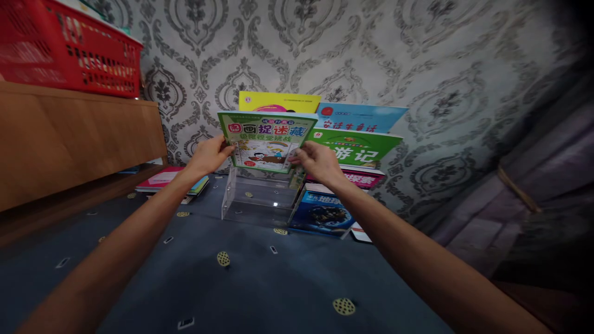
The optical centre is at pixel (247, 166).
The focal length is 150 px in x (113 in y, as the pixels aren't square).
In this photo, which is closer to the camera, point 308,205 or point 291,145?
point 291,145

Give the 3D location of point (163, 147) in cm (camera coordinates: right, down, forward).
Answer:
(-43.2, -13.1, 75.5)

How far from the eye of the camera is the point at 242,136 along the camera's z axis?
306mm

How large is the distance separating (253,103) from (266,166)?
0.21m

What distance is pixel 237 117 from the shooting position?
0.837 feet

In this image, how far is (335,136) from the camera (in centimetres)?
32.0

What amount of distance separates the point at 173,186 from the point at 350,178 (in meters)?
0.37

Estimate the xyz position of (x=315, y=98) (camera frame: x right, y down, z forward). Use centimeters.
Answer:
(14.5, -19.3, 31.5)

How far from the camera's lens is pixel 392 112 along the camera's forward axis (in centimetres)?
30.2

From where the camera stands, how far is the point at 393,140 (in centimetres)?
29.6

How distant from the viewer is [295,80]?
20.74 inches

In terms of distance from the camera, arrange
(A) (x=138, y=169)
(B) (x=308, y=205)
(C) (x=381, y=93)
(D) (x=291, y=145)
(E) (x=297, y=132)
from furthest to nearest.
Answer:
(A) (x=138, y=169)
(C) (x=381, y=93)
(B) (x=308, y=205)
(D) (x=291, y=145)
(E) (x=297, y=132)

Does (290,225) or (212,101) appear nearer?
(290,225)

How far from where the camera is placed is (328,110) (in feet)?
1.05

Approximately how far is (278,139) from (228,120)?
109 mm

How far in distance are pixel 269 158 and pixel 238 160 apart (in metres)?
0.09

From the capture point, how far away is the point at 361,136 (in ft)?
1.00

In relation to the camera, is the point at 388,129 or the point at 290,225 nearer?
the point at 388,129

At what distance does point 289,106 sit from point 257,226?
0.44 metres

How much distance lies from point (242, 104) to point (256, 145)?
5.46 inches

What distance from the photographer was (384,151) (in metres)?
0.32

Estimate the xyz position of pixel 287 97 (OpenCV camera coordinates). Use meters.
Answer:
(0.088, -0.202, 0.324)

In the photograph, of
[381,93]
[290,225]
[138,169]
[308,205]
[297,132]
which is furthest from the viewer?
[138,169]
